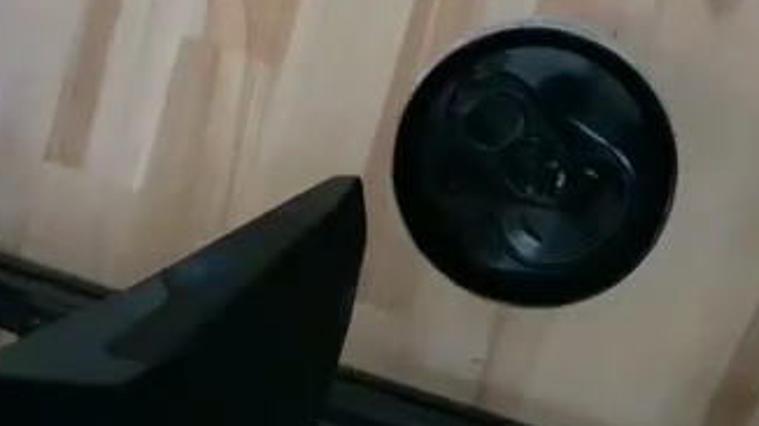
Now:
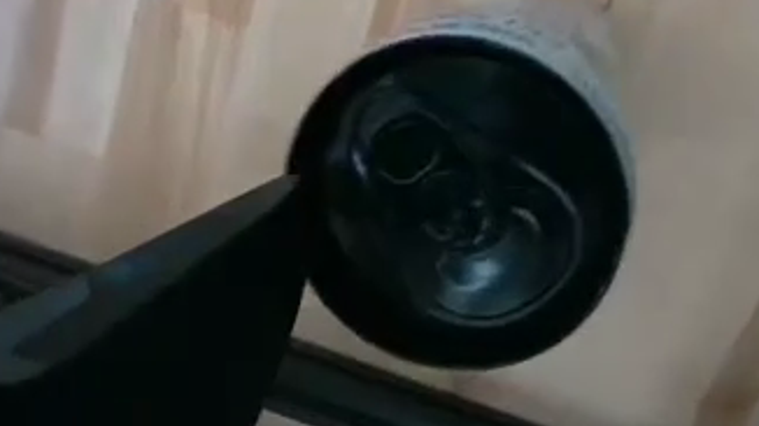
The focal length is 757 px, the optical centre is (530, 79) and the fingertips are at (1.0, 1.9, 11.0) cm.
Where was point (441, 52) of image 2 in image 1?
[523, 42]
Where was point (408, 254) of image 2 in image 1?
[499, 211]
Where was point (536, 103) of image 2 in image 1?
[603, 85]
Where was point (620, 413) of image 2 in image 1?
[633, 421]
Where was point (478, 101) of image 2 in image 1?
[555, 83]
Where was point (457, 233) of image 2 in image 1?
[535, 190]
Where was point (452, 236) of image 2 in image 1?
[531, 192]
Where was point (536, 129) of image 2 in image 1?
[602, 107]
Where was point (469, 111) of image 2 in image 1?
[548, 91]
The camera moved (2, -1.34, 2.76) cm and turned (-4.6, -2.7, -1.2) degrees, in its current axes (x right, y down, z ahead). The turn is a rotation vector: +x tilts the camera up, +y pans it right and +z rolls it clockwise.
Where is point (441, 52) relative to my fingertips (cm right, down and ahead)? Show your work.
Match in image 1: (523, 42)
Lens distortion: small
Without the rotation = (523, 42) rotated by (4.6, 2.7, 1.2) degrees = (560, -19)
Parallax in x = 560 − 441 = 119 px
Pixels from centre = 560 − 530 = 30 px
Depth = (focal length × move right − pixels from centre × move ahead) ÷ parallax = (757 × 2 − 30 × 2.76) ÷ 119 = (1514 − 82.8) ÷ 119 = 1431.2 ÷ 119 = 12.0 cm
Right of the camera = (x − centre x) × depth ÷ focal length = (441 − 530) × 12.0 ÷ 757 = -1.4 cm
Down from the camera = (y − centre y) × depth ÷ focal length = (52 − 79) × 12.0 ÷ 757 = -0.4 cm
From the fingertips = (right, down, depth) − fingertips = (-1.4, -0.4, 12.0) − (1.0, 1.9, 11.0) = (-2.4, -2.3, 1.0) cm
Is that point where the fingertips would close? no
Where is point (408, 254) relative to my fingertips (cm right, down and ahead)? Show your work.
Match in image 1: (499, 211)
Lens distortion: small
Without the rotation = (499, 211) rotated by (4.6, 2.7, 1.2) degrees = (533, 149)
Parallax in x = 533 − 408 = 125 px
Pixels from centre = 533 − 530 = 3 px
Depth = (focal length × move right − pixels from centre × move ahead) ÷ parallax = (757 × 2 − 3 × 2.76) ÷ 125 = (1514 − 8.28) ÷ 125 = 1505.72 ÷ 125 = 12.0 cm
Right of the camera = (x − centre x) × depth ÷ focal length = (408 − 530) × 12.0 ÷ 757 = -1.9 cm
Down from the camera = (y − centre y) × depth ÷ focal length = (254 − 79) × 12.0 ÷ 757 = 2.8 cm
From the fingertips = (right, down, depth) − fingertips = (-1.9, 2.8, 12.0) − (1.0, 1.9, 11.0) = (-2.9, 0.9, 1.0) cm
Is that point where the fingertips would close? maybe
